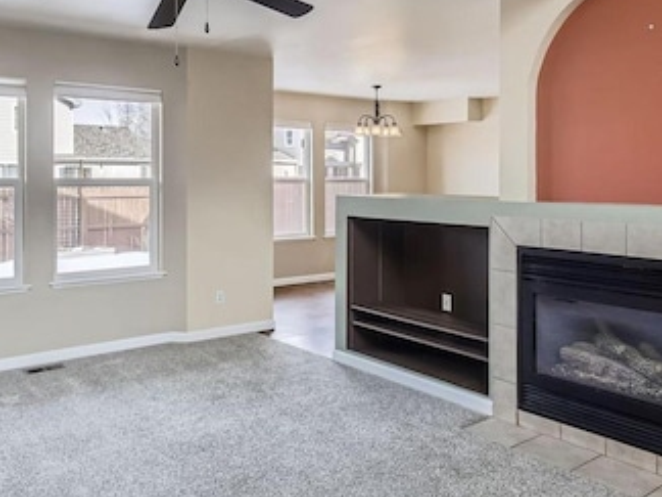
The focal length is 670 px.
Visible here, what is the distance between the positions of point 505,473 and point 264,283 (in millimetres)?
3320

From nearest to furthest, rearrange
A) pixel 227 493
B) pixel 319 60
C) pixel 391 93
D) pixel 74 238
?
1. pixel 227 493
2. pixel 74 238
3. pixel 319 60
4. pixel 391 93

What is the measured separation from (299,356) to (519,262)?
81.6 inches

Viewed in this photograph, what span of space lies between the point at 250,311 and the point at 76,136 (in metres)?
2.19

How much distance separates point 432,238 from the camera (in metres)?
5.08

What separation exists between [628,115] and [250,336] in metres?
3.53

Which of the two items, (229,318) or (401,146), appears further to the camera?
(401,146)

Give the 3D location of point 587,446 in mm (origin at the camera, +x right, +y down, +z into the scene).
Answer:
(1282, 994, 3655)

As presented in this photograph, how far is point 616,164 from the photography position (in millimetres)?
3726

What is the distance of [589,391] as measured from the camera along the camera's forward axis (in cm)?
366

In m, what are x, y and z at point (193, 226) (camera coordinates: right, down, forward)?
(-1.19, -0.20, 5.65)

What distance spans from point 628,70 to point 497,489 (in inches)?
86.2

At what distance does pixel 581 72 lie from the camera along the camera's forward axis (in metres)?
3.78

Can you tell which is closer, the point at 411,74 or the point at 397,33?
the point at 397,33

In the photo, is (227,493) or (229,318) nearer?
(227,493)

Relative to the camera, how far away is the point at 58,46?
15.8 feet

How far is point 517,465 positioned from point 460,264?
1.79 metres

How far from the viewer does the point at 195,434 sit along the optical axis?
365 centimetres

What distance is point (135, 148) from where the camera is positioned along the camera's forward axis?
5.47m

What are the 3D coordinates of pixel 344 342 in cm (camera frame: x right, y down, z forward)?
(8, 70, 517)

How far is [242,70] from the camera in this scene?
230 inches

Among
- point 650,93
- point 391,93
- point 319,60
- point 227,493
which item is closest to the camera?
point 227,493

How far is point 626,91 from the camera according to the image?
363 centimetres
